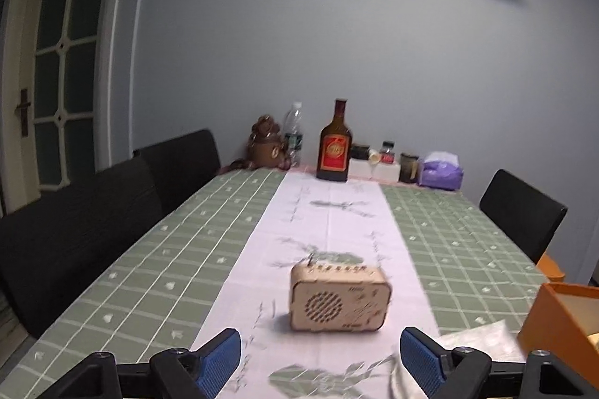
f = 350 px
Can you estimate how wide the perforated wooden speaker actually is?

8.0 centimetres.

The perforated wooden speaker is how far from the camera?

39.1 centimetres.

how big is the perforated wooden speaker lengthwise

11.4 centimetres.

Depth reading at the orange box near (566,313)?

28.3 centimetres.

